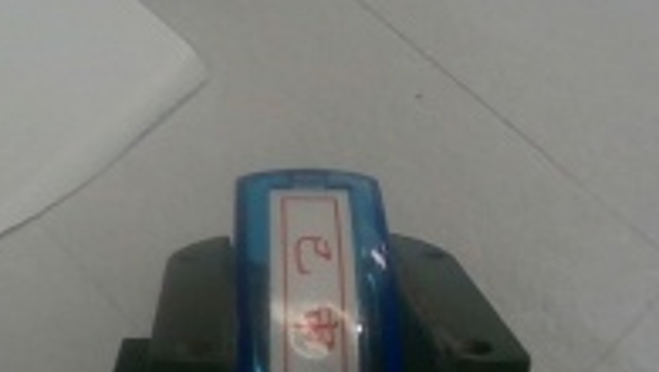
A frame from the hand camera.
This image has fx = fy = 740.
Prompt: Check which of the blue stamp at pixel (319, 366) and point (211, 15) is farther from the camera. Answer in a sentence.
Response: That's point (211, 15).

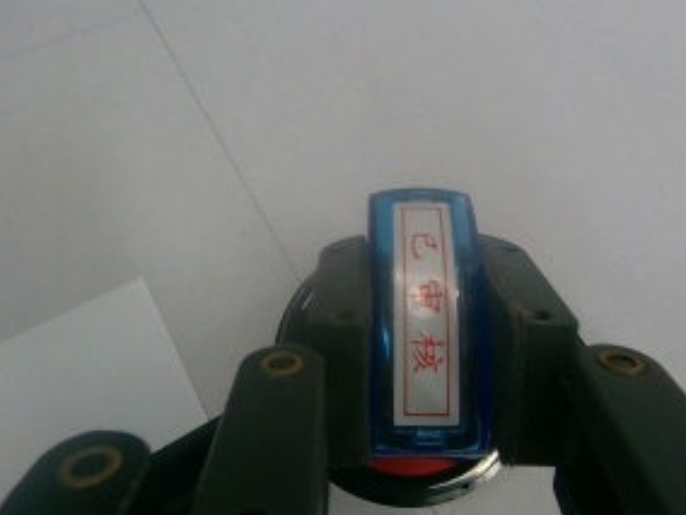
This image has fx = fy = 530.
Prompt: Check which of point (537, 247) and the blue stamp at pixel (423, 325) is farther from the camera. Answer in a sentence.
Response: That's point (537, 247).

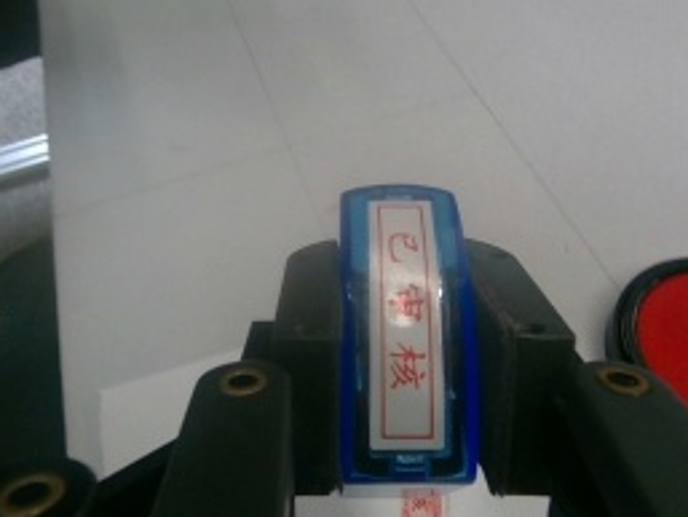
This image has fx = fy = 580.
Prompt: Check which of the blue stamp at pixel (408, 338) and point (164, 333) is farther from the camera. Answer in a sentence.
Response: That's point (164, 333).

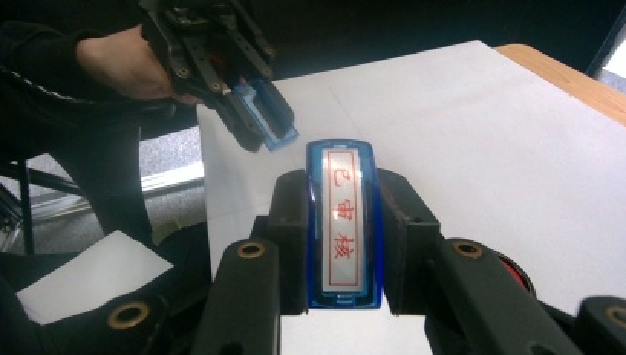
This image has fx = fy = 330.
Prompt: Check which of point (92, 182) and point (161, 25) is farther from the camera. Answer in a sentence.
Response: That's point (92, 182).

